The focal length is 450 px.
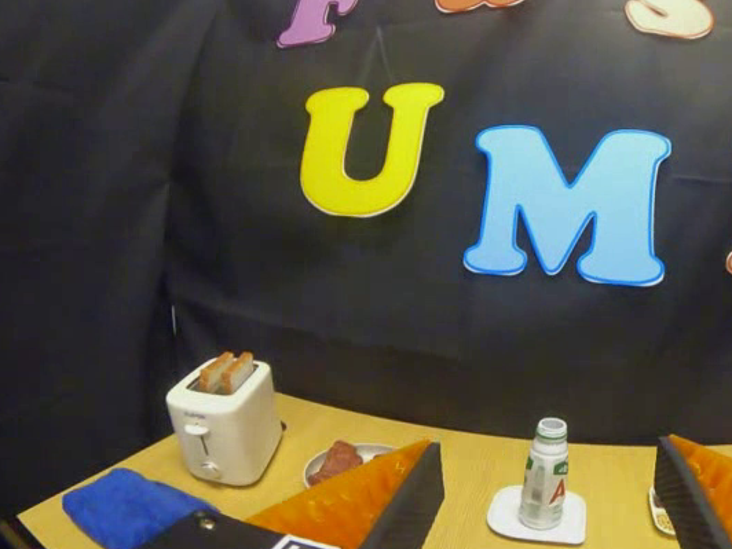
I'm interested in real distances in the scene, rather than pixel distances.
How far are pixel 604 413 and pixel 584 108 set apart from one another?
2.098 feet

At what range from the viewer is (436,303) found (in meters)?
0.81

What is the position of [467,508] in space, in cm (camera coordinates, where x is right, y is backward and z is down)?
(11.3, -57.2, 39.2)

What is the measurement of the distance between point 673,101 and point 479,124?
1.154 feet

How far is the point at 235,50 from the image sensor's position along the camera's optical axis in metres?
1.00

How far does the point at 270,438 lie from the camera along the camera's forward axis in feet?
2.36

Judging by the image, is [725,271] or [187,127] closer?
[725,271]

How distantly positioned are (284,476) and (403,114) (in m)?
0.74

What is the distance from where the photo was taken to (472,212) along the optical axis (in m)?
0.77

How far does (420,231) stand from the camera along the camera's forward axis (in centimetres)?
81.1

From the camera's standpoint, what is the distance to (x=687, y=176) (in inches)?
23.27

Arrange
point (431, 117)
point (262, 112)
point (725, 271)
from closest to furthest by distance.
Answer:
1. point (725, 271)
2. point (431, 117)
3. point (262, 112)

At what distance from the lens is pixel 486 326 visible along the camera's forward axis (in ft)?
2.54

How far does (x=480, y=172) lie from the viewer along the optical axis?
75.2cm

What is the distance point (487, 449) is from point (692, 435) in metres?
0.40

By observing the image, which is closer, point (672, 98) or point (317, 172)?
point (672, 98)

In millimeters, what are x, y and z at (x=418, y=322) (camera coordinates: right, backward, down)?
(96, -831, 101)

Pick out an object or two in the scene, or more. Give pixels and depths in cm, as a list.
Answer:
- toaster (224, 421): 58.9 cm
- coaster (505, 513): 54.1 cm
